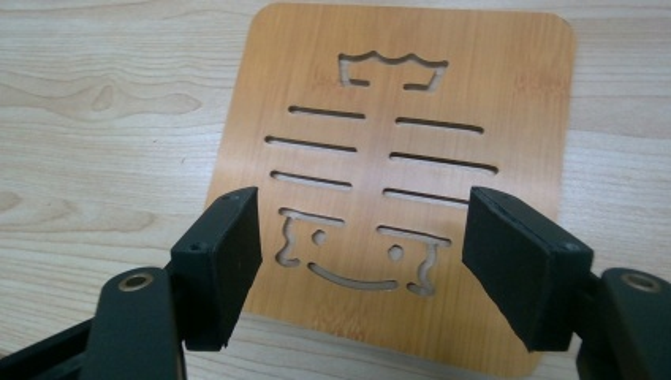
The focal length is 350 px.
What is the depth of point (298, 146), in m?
0.15
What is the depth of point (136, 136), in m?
0.17
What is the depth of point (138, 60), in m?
0.18
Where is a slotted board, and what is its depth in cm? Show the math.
Pixel: (399, 105)
Edges: (219, 154), (558, 199)
Apparent size = sqrt((558 - 219)**2 + (199 - 154)**2) = 342 px
Physical size ~ 14.2 cm
Distance from the camera = focal length * physical size / apparent size = 350 * 14.2 / 342 = 14.5 cm
